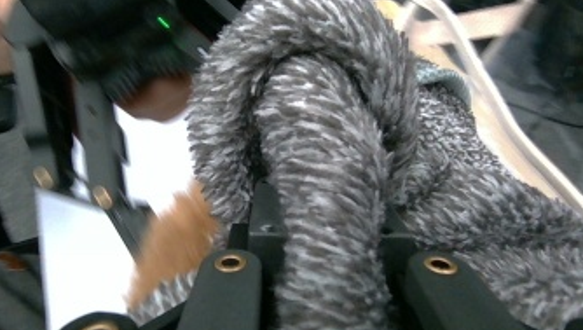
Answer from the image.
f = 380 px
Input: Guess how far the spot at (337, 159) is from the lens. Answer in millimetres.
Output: Its depth is about 82 mm.
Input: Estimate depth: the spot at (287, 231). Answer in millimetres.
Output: It's roughly 80 mm from the lens.
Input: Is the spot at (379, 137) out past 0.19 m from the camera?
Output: nope
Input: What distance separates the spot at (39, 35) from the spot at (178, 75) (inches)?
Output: My estimate is 1.9 in.
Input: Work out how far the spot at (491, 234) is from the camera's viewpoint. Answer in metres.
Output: Maybe 0.108 m.
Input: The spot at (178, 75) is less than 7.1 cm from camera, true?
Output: nope
